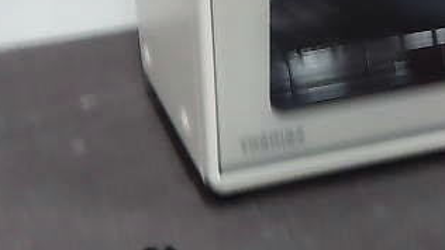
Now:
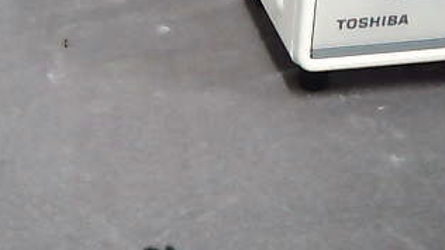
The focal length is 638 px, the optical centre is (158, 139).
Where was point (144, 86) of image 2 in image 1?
[64, 214]
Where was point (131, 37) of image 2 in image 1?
[47, 159]
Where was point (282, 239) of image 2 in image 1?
out of view
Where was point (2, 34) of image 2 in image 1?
out of view
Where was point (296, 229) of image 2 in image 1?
out of view
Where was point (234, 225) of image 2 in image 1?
out of view
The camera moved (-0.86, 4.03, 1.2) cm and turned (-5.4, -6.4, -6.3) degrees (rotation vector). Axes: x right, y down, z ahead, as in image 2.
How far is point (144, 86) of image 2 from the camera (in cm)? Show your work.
Same point in image 1: (64, 214)
Lens distortion: small
Without the rotation = (64, 214) rotated by (5.4, 6.4, 6.3) degrees = (132, 146)
Shift in y = 146 - 86 = 60 px
Pixels from centre = 146 - 139 = 7 px
Depth = (focal length × move down - pixels from centre × move ahead) / shift = (638 × 4.03 - 7 × 1.2) / 60 = (2571.14 - 8.4) / 60 = 2562.74 / 60 = 42.7 cm
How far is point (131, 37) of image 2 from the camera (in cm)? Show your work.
Same point in image 1: (47, 159)
Lens distortion: small
Without the rotation = (47, 159) rotated by (5.4, 6.4, 6.3) degrees = (121, 91)
Shift in y = 91 - 37 = 54 px
Pixels from centre = 91 - 139 = -48 px
Depth = (focal length × move down - pixels from centre × move ahead) / shift = (638 × 4.03 - (-48) × 1.2) / 54 = (2571.14 - (-57.6)) / 54 = 2628.74 / 54 = 48.7 cm
